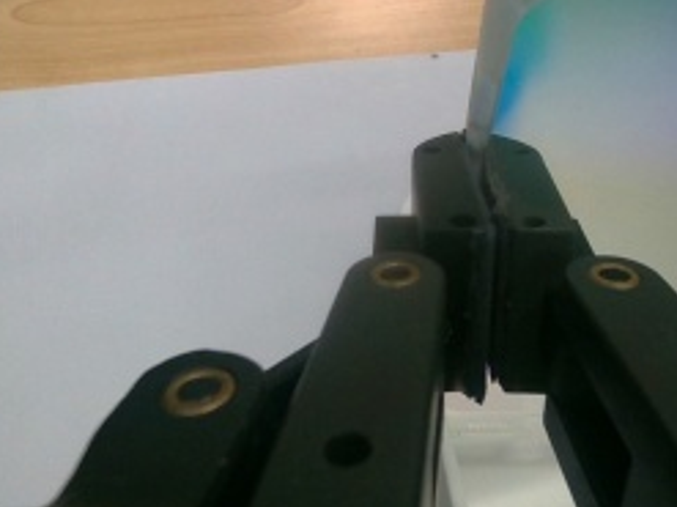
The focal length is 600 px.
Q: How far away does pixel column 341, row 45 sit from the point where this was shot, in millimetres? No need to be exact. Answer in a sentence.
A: The depth of pixel column 341, row 45 is 303 millimeters.
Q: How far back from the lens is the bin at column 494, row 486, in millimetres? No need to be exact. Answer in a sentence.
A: From the viewpoint of this photo, the bin at column 494, row 486 is 196 millimeters away.
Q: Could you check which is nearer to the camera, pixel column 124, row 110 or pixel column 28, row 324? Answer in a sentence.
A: Comparing how far pixel column 124, row 110 and pixel column 28, row 324 are from the camera, the nearer is pixel column 28, row 324.
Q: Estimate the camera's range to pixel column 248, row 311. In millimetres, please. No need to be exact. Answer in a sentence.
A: The range from the camera to pixel column 248, row 311 is 224 millimeters.
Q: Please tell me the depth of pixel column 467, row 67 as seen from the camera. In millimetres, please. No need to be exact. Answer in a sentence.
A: Relative to the camera, pixel column 467, row 67 sits at a depth of 271 millimeters.
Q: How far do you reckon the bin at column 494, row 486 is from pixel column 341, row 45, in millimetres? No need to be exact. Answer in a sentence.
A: The estimated distance from pixel column 341, row 45 to the bin at column 494, row 486 is 219 millimeters.
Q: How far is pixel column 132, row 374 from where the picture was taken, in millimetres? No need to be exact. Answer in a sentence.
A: Along the camera's viewing axis, pixel column 132, row 374 is 215 millimeters out.
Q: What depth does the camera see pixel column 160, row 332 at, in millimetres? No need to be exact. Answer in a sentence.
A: Relative to the camera, pixel column 160, row 332 sits at a depth of 220 millimeters.
